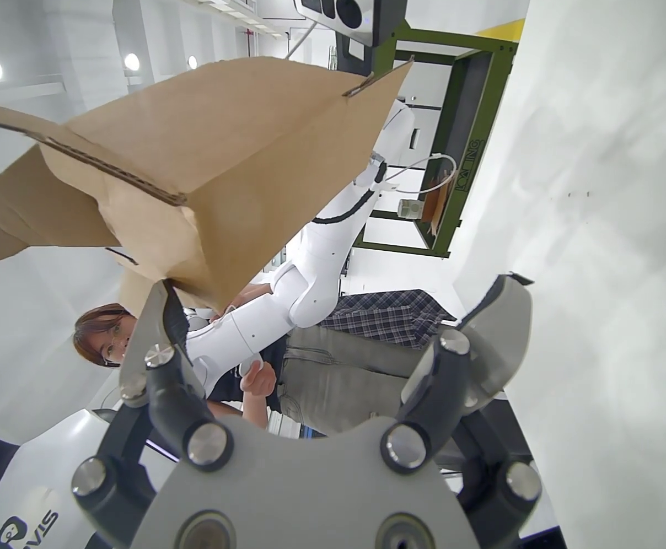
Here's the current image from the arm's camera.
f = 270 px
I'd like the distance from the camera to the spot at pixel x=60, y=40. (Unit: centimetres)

From where the picture was taken, the spot at pixel x=60, y=40 is about 256.2 cm away.

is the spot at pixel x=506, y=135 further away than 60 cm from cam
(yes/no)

no

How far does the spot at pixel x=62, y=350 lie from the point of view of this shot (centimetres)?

The spot at pixel x=62, y=350 has a depth from the camera of 334.8 cm.

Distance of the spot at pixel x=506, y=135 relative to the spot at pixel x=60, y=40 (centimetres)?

Going straight from the spot at pixel x=60, y=40 to the spot at pixel x=506, y=135 covers 508.5 cm.

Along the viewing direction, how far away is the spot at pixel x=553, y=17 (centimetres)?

The distance from the camera to the spot at pixel x=553, y=17 is 26.1 cm.

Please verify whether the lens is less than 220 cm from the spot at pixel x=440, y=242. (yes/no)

yes

